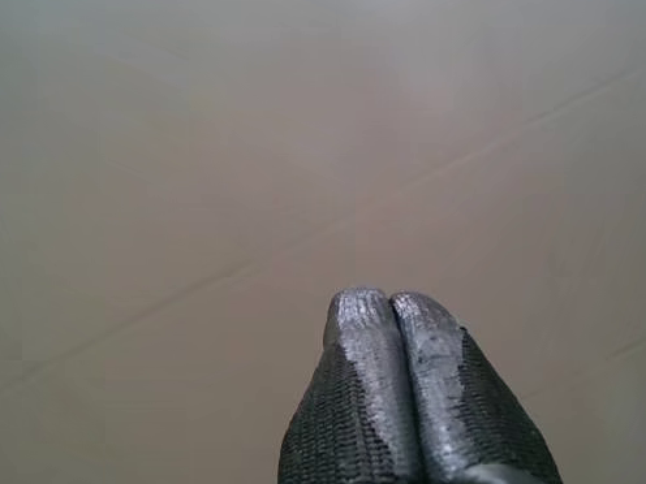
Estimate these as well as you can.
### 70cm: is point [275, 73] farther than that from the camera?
no

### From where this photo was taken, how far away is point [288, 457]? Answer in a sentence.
Point [288, 457] sits 6cm from the camera.

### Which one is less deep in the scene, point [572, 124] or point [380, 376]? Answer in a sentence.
Comparing how far point [572, 124] and point [380, 376] are from the camera, the nearer is point [380, 376].

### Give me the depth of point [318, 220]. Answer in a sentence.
Point [318, 220] appears at a camera distance of 37cm.

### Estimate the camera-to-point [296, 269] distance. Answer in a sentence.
Relative to the camera, point [296, 269] sits at a depth of 39cm.

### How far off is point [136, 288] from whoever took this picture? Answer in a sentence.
Point [136, 288] has a depth from the camera of 40cm.

